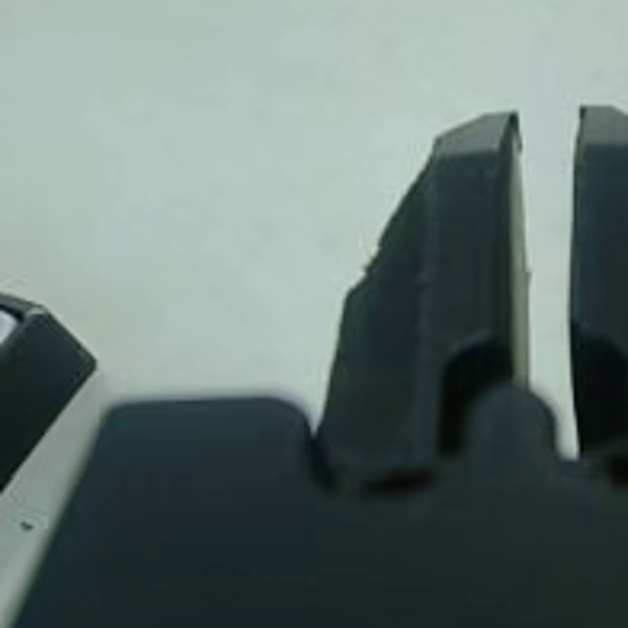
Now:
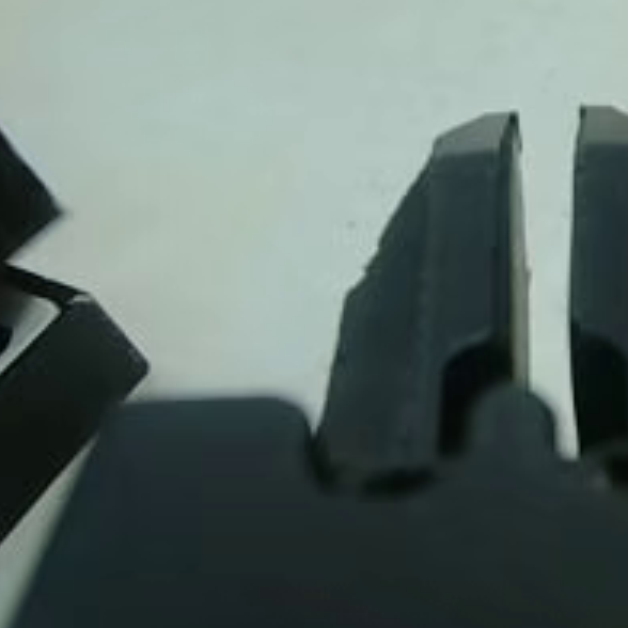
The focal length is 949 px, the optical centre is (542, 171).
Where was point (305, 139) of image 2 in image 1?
[225, 145]
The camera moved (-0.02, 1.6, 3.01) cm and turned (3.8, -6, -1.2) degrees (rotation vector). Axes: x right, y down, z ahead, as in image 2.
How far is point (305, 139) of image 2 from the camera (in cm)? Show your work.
Match in image 1: (225, 145)
Lens distortion: small
Without the rotation = (225, 145) rotated by (-3.8, 6, 1.2) degrees = (332, 202)
Shift in y = 202 - 139 = 63 px
Pixels from centre = 202 - 171 = 31 px
Depth = (focal length · move down - pixels from centre · move ahead) / shift = (949 · 1.6 - 31 · 3.01) / 63 = (1518.4 - 93.31) / 63 = 1425.09 / 63 = 22.6 cm
